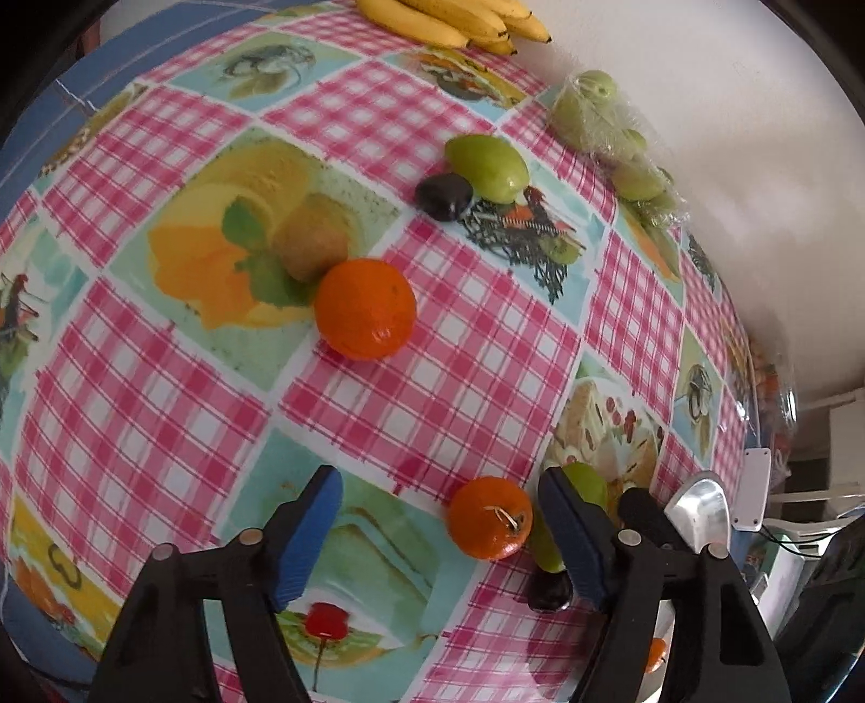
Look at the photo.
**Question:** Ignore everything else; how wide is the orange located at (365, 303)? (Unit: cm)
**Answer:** roughly 3.9 centimetres

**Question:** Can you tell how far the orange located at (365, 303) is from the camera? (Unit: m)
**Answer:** 0.113 metres.

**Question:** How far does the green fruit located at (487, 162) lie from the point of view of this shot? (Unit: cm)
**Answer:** About 15.5 centimetres.

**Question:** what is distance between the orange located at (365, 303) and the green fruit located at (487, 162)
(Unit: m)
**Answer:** roughly 0.116 metres

